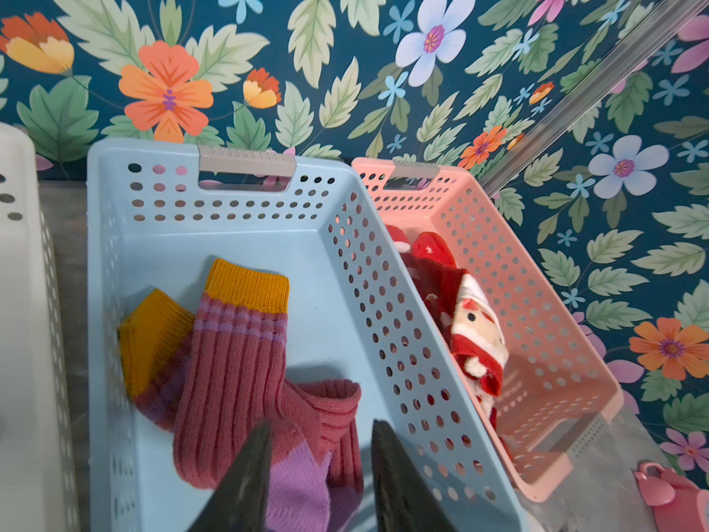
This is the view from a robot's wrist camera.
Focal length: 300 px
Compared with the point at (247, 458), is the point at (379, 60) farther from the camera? yes
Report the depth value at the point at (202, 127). 10.8 inches
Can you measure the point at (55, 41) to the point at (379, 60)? 10.4 inches
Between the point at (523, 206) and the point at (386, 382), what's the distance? 20.5 inches
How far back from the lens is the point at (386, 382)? 10.6 inches
